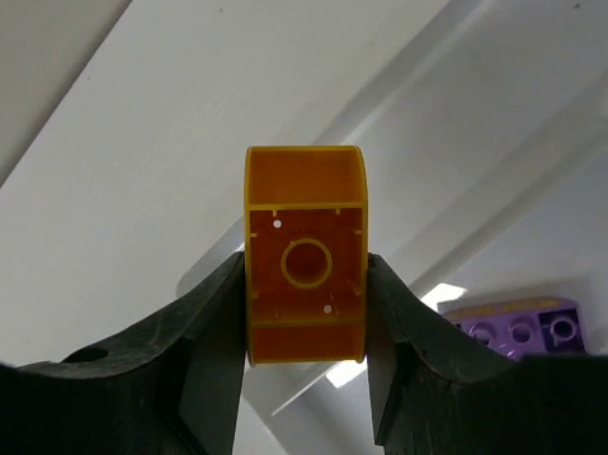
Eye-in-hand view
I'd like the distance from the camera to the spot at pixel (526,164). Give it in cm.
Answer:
approx. 20.9cm
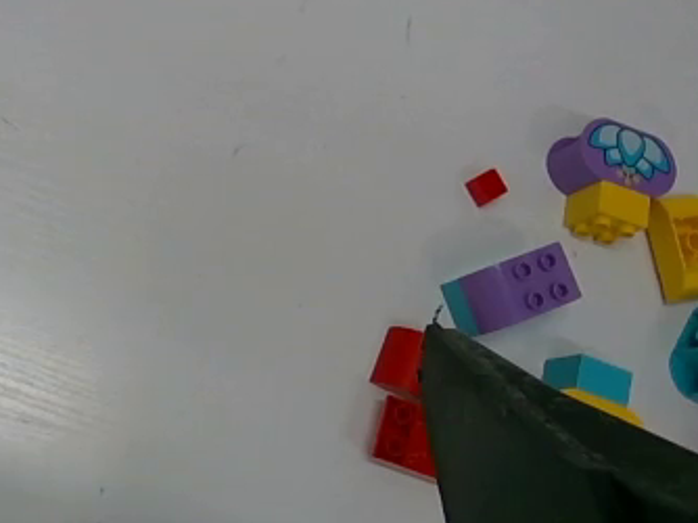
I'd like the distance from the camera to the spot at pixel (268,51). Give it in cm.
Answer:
approx. 44.5cm
